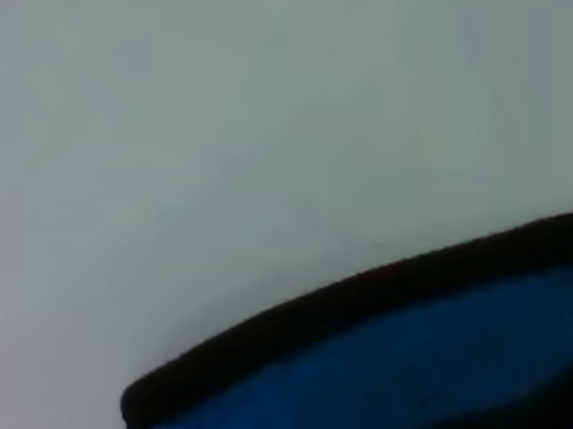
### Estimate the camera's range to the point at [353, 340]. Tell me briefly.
I'd say 20.6 cm.

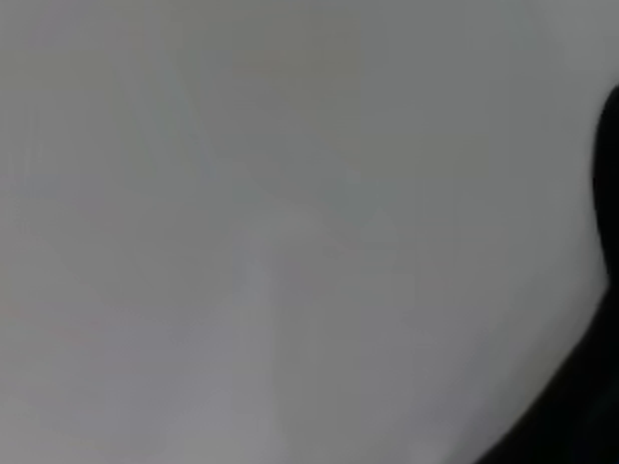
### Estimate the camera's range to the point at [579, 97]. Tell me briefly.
I'd say 24.6 cm.

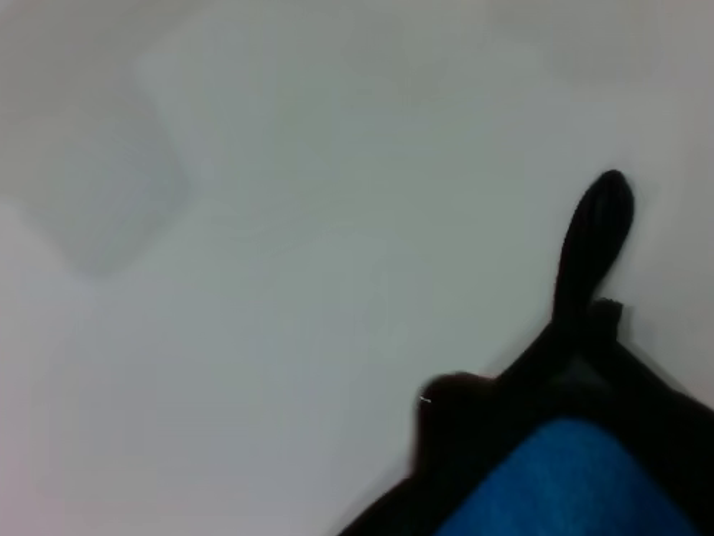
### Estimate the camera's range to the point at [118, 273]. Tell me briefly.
I'd say 27.3 cm.

